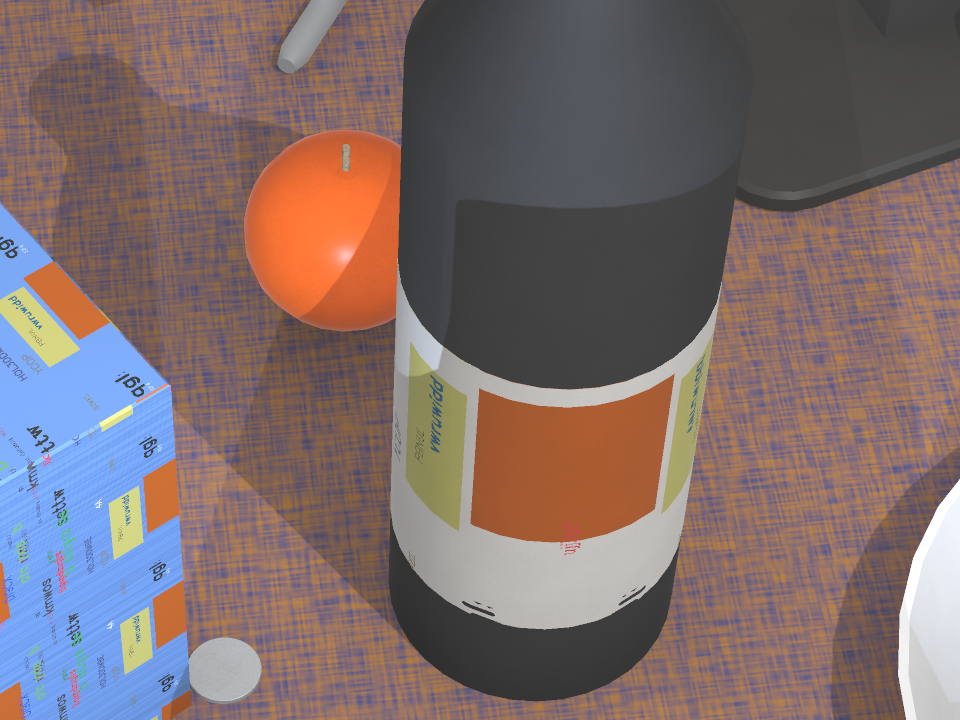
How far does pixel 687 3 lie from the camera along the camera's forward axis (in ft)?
2.446

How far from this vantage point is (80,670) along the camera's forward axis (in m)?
0.870

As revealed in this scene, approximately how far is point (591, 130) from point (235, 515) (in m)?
0.271

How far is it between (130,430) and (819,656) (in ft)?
0.828

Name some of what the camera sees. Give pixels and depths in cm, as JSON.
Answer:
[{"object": "coin", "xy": [224, 670], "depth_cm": 93.4}]

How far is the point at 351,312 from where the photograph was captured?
3.240 ft

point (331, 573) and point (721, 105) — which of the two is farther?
point (331, 573)

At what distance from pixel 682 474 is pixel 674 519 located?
0.070 feet

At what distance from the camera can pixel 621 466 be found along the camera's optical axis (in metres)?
0.846

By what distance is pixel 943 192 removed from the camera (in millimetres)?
1067

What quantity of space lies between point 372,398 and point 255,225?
0.223 ft

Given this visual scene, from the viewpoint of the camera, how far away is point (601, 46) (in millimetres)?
736

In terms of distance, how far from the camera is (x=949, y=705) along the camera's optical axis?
3.014 feet

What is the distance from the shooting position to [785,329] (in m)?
1.027

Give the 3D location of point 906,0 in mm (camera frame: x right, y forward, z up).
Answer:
(150, 1086, 126)

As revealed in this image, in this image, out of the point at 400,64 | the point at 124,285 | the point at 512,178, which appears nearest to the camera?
the point at 512,178

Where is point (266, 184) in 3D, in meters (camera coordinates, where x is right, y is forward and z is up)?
(-0.068, 0.990, 0.056)

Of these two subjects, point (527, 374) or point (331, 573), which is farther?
point (331, 573)
